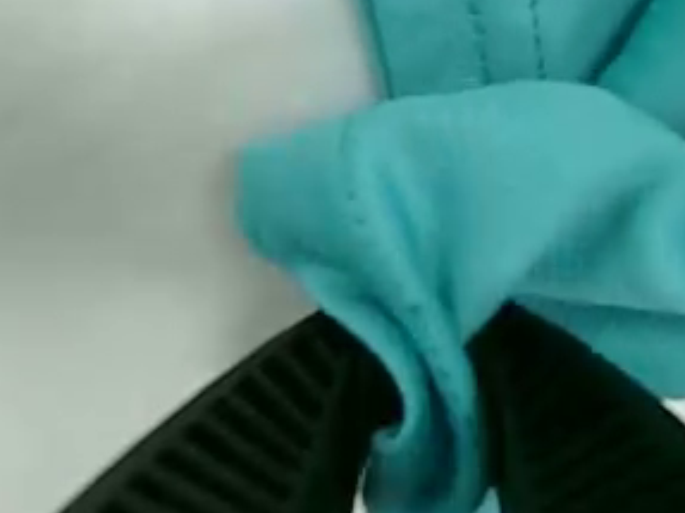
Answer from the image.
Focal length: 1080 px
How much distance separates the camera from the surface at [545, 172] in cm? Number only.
12.1
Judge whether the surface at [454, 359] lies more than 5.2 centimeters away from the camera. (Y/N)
Y
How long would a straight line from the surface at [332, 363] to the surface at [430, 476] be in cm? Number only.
2.7
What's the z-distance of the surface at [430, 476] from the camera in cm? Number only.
13.6
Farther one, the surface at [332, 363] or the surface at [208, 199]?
surface at [208, 199]
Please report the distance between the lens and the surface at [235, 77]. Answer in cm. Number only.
13.2
